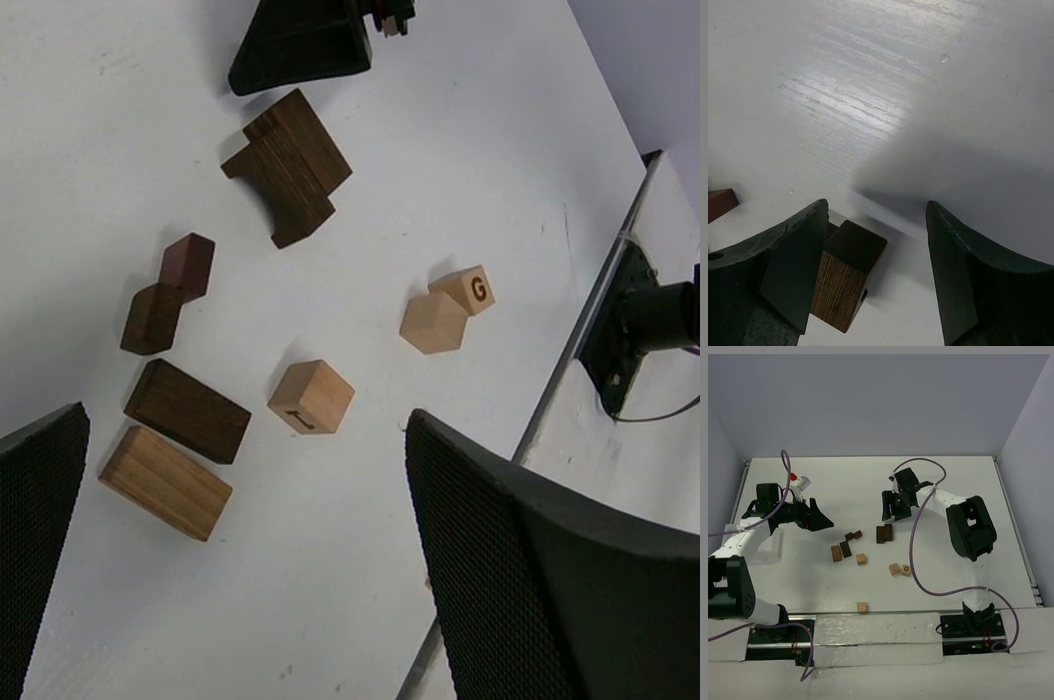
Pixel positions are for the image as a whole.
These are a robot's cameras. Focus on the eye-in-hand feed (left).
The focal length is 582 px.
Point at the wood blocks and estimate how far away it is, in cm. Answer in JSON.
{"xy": [182, 410], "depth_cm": 28.0}
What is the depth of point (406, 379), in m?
0.40
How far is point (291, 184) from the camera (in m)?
0.32
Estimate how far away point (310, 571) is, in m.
0.33
